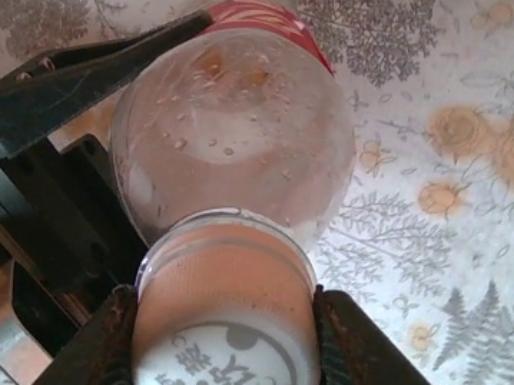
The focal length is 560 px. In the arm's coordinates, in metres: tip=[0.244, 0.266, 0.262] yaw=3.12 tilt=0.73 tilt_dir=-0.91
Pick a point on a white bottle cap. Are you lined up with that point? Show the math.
White bottle cap: at (224, 352)
Spot straight below the gripper: (222, 322)
Error right in the picture ≈ 0.005 m
Error up in the picture ≈ -0.002 m
Picture right, in the arm's axes = (cos(yaw), sin(yaw)) = (cos(3.12), sin(3.12)) = (-1.000, 0.022)
Picture up, in the arm's axes = (-sin(yaw), cos(yaw)) = (-0.022, -1.000)
Move = error right * picture right + error up * picture up = 0.005 * (-1.000, 0.022) + (-0.002) * (-0.022, -1.000) = (-0.005, 0.002) m
New position = tip + move = (0.244, 0.266) + (-0.005, 0.002) = (0.239, 0.268) m
Length of the move = sqrt((-0.005)^2 + 0.002^2) = 0.005 m
Lined up (within 0.02 m)? 0.005 < 0.02, so yes
